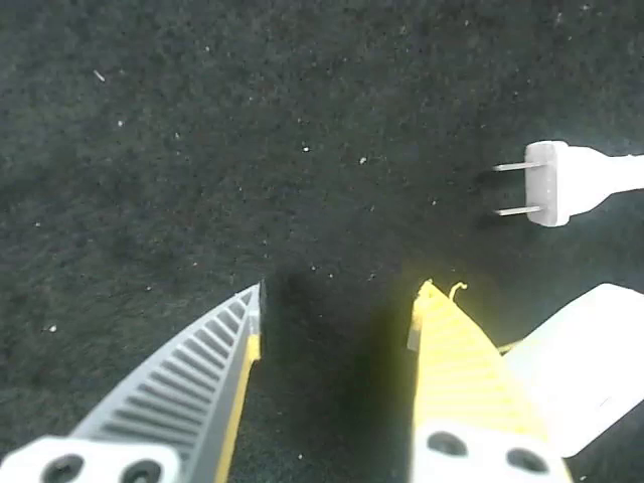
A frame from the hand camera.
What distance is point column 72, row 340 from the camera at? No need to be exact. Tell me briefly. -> Roughly 0.13 meters from the viewpoint.
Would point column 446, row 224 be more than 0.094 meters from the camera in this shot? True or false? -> true
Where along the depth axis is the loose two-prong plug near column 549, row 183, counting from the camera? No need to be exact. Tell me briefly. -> Depth: 0.13 meters.
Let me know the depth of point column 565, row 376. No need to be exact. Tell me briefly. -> I'd estimate 0.13 meters.
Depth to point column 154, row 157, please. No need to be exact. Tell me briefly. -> Maybe 0.13 meters.
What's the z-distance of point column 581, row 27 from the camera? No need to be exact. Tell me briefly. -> Roughly 0.13 meters.
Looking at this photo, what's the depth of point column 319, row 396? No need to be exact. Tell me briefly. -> The camera is 0.14 meters from point column 319, row 396.
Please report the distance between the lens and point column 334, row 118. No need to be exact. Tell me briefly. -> The camera is 0.13 meters from point column 334, row 118.
